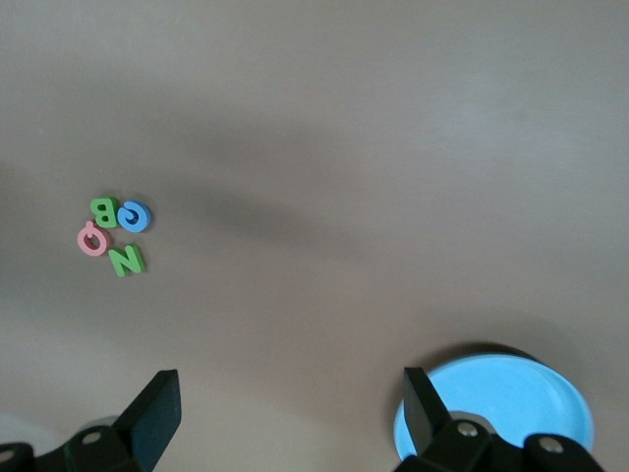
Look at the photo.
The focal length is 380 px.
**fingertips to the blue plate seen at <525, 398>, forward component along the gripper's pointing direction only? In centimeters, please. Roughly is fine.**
23 centimeters

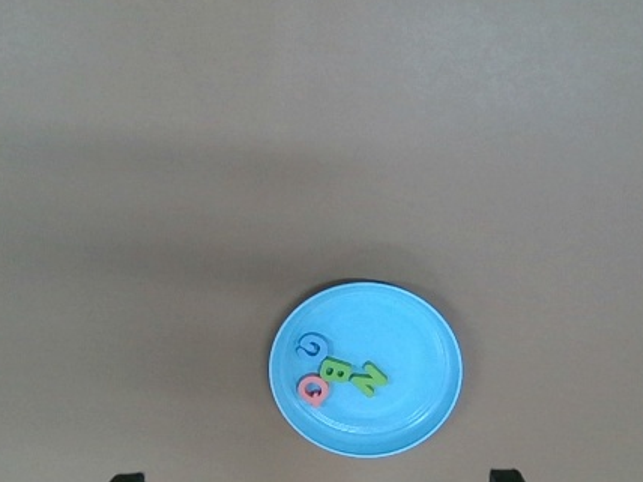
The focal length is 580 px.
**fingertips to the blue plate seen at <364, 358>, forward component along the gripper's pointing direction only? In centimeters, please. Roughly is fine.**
44 centimeters

